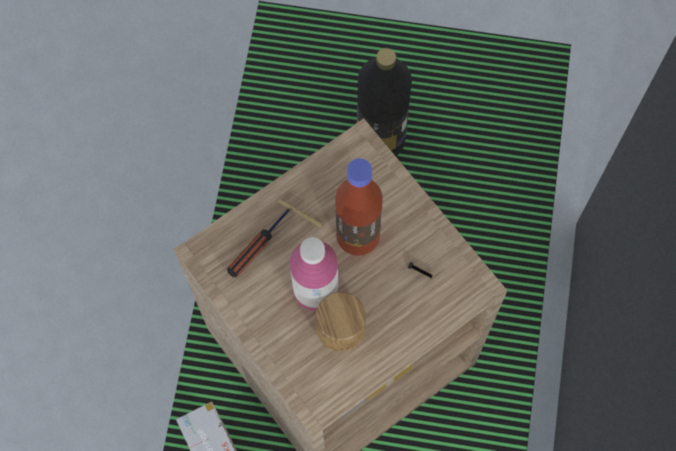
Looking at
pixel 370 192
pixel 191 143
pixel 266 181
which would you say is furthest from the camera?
pixel 191 143

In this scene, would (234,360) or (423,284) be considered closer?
(423,284)

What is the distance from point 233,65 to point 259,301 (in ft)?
5.684

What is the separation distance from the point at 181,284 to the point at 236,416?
1.086m

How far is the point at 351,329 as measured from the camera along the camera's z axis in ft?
4.949

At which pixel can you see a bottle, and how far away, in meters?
(385, 98), 1.893 meters

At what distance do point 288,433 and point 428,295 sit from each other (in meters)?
0.413

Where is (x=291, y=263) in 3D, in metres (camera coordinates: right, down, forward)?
(-0.059, 0.048, 1.479)

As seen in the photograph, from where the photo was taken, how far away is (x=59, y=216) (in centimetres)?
307.8

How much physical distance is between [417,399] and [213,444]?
1.264ft

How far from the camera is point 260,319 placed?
1.579 m

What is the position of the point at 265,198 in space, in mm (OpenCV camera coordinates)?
(-100, -38, 1638)

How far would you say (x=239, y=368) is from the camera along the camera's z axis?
6.337ft

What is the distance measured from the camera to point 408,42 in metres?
2.201

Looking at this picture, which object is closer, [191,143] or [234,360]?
[234,360]

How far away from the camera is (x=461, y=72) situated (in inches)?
85.77

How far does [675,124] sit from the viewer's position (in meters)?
2.012

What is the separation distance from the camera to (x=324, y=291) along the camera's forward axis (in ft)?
4.951
